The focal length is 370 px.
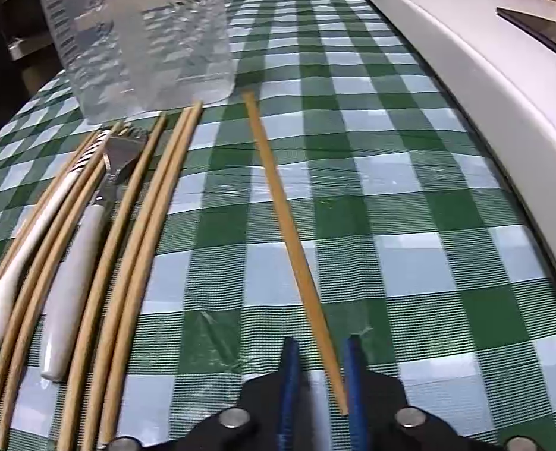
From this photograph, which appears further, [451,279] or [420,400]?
[451,279]

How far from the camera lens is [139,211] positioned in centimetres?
19.4

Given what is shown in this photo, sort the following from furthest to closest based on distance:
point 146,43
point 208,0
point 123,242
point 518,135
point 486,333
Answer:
point 146,43
point 208,0
point 123,242
point 518,135
point 486,333

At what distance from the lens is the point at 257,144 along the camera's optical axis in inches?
8.74

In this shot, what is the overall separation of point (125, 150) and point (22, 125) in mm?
242

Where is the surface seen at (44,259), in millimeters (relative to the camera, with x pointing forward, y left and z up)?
(174, 131, -16)

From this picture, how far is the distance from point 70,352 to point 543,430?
192 millimetres

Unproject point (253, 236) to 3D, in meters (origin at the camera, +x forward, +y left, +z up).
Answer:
(0.170, 0.012, -0.005)

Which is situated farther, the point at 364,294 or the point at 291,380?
the point at 364,294

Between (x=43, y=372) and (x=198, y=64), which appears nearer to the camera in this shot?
(x=43, y=372)

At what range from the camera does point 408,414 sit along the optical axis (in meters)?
0.073

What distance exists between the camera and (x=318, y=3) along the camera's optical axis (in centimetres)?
51.0

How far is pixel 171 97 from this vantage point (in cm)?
27.5

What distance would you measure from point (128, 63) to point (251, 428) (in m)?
0.274

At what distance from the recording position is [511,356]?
111mm

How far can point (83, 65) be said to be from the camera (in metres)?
0.251

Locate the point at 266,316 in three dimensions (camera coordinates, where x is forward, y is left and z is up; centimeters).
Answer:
(14.0, 0.5, -3.5)

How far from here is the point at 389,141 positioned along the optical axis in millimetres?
210

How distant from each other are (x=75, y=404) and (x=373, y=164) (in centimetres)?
18.7

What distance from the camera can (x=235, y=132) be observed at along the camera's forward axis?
236 millimetres

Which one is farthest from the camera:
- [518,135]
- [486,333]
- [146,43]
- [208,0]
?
[146,43]

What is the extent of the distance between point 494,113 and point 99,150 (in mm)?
254

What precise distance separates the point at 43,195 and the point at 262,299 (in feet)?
0.634
